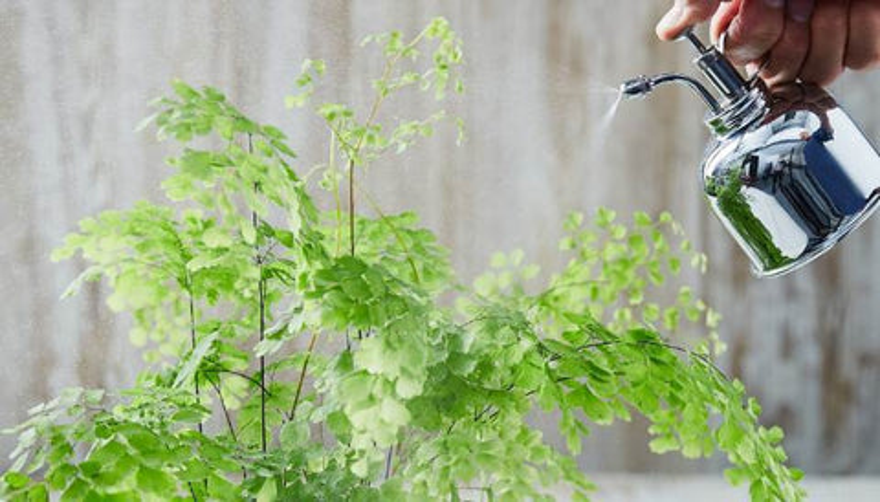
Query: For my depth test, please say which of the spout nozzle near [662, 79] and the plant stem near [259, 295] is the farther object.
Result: the plant stem
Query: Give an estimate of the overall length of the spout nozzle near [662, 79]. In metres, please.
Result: 0.043 metres
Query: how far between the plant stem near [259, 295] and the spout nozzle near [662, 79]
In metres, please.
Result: 0.256 metres
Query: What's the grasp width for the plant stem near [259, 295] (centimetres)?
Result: 0.2 centimetres
